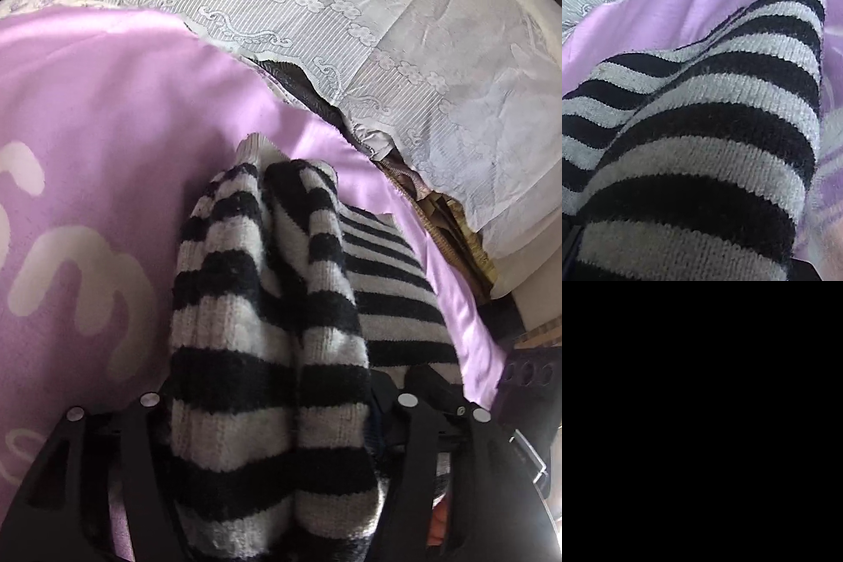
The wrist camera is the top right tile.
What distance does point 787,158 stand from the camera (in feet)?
0.31

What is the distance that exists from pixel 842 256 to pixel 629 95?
0.525ft

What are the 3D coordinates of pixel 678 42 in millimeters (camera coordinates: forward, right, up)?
(280, -20, 85)

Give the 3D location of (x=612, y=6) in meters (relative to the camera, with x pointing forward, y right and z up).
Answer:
(0.453, -0.130, 0.200)

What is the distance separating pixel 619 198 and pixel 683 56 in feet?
0.49

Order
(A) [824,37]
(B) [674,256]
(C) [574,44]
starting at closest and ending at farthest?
1. (B) [674,256]
2. (A) [824,37]
3. (C) [574,44]

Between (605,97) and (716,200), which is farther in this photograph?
(605,97)

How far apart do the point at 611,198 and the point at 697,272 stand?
3.5cm

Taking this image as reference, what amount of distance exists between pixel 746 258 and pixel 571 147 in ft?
0.49

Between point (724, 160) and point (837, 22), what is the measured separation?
13.6 centimetres

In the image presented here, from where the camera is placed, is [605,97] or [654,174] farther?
[605,97]

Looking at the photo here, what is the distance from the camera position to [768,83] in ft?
0.35

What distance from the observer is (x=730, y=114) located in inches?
3.82

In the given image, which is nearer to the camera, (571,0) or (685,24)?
(685,24)

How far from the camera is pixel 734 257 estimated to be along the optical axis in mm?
77

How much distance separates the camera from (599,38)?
40.9 centimetres

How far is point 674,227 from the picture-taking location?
0.08 meters

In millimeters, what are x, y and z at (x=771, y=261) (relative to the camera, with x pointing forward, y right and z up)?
(80, 18, -31)

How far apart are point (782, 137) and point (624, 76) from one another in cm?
15.0

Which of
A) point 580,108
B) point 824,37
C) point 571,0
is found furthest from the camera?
point 571,0

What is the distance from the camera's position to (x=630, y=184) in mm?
92

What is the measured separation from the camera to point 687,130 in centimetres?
9.6

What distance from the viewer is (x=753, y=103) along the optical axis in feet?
0.33
